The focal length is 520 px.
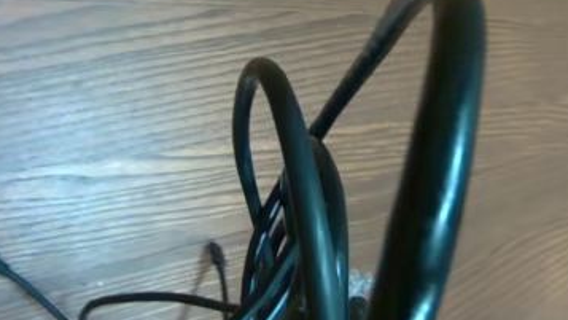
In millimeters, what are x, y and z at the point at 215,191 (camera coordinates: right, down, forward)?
(-54, 25, 428)

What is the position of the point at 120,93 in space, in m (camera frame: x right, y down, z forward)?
(-0.122, -0.051, 0.403)

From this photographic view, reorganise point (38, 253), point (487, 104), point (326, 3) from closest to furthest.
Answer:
point (38, 253), point (326, 3), point (487, 104)

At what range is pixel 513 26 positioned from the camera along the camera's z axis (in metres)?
0.686

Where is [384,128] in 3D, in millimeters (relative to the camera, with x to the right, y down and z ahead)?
(105, -34, 532)

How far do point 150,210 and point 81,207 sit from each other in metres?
0.047

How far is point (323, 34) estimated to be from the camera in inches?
20.11

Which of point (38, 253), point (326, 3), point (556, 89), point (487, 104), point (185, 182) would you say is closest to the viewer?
point (38, 253)

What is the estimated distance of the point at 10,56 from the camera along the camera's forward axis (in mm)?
369

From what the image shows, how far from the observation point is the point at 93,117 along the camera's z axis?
390mm

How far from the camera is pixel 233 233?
1.411ft

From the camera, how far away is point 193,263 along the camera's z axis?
0.409m

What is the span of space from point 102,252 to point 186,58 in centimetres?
16.5

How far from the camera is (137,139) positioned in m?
0.403

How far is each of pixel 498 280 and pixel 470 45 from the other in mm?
586

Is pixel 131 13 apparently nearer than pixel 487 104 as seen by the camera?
Yes

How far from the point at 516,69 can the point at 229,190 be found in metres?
0.458

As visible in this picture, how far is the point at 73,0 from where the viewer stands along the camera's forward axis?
15.58 inches

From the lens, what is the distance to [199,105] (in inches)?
17.05

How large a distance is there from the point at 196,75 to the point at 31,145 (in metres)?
0.134

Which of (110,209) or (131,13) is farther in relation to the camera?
(131,13)

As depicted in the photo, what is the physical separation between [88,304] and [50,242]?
49mm

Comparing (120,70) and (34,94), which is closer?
(34,94)
